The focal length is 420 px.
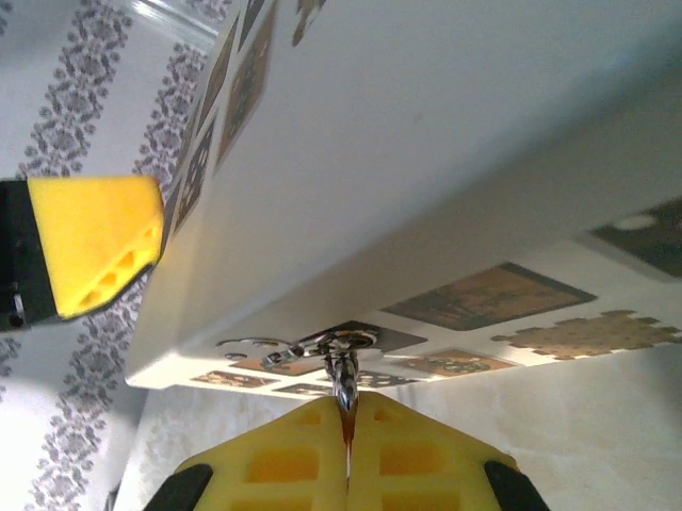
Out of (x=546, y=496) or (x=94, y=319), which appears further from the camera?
(x=94, y=319)

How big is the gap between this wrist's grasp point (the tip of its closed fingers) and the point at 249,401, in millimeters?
191

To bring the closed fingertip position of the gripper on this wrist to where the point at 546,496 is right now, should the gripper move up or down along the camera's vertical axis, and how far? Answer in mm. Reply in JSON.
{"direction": "down", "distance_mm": 21}

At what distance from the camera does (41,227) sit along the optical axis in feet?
0.536

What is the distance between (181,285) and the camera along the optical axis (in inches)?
4.20

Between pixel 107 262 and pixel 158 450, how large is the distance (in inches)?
14.48

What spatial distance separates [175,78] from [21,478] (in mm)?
629

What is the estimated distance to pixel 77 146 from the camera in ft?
1.992

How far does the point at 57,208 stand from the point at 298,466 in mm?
149

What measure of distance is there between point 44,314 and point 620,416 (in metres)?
0.192

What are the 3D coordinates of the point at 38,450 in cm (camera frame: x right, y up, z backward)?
(-42.4, -26.8, -58.2)

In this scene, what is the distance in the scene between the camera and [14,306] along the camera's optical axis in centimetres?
17.6

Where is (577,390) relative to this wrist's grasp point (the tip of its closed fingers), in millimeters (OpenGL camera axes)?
(56, 4, -6)

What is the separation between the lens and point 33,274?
0.537ft

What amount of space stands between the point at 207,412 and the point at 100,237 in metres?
0.221

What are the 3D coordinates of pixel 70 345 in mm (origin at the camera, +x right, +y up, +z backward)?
(-392, -124, -603)

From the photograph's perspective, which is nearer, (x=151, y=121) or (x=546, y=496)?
(x=546, y=496)

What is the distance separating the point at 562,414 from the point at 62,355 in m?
0.680

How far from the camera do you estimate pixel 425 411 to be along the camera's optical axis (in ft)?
0.454

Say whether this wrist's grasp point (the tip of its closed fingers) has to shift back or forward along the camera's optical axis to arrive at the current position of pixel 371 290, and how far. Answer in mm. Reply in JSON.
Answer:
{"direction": "back", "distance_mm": 38}

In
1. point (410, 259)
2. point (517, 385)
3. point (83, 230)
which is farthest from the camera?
point (83, 230)

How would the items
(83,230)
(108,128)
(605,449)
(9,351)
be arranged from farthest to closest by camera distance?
(108,128) > (9,351) > (83,230) > (605,449)

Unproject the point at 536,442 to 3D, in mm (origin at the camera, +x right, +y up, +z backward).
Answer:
(49, -46, -104)

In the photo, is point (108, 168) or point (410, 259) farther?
point (108, 168)

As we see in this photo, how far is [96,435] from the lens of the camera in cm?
61.6

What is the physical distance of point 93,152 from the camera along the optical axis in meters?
0.617

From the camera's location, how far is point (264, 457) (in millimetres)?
70
